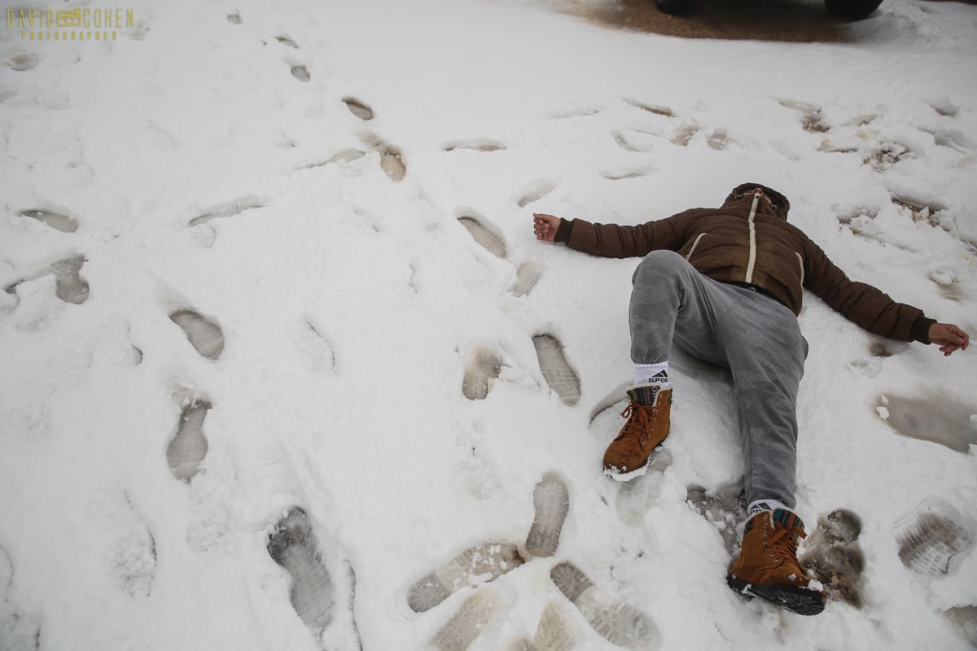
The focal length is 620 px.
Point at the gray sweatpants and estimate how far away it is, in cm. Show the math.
Pixel: (733, 348)
Edge pixels: (655, 251), (792, 507)
Size in pixels = sqrt((792 - 655)^2 + (507 - 251)^2) = 290 px
Actual size: about 76.0 cm
Depth = focal length * actual size / size in pixels = 620 * 76.0 / 290 = 162.5 cm
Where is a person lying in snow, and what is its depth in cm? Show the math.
Pixel: (744, 336)
Edge pixels: (700, 210), (806, 614)
Size in pixels = sqrt((806 - 700)^2 + (614 - 210)^2) = 418 px
Actual size: about 113.7 cm
Depth = focal length * actual size / size in pixels = 620 * 113.7 / 418 = 168.6 cm
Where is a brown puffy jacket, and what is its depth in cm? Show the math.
Pixel: (755, 257)
Edge pixels: (565, 221), (934, 321)
Size in pixels = sqrt((934 - 565)^2 + (321 - 221)^2) = 382 px
Actual size: about 121.4 cm
Depth = focal length * actual size / size in pixels = 620 * 121.4 / 382 = 197.0 cm
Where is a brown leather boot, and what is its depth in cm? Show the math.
Pixel: (775, 563)
Edge pixels: (754, 515), (798, 614)
Size in pixels = sqrt((798 - 754)^2 + (614 - 515)^2) = 108 px
Actual size: about 23.6 cm
Depth = focal length * actual size / size in pixels = 620 * 23.6 / 108 = 135.5 cm
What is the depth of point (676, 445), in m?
1.64
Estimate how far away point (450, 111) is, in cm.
271.8
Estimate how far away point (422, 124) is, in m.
2.62
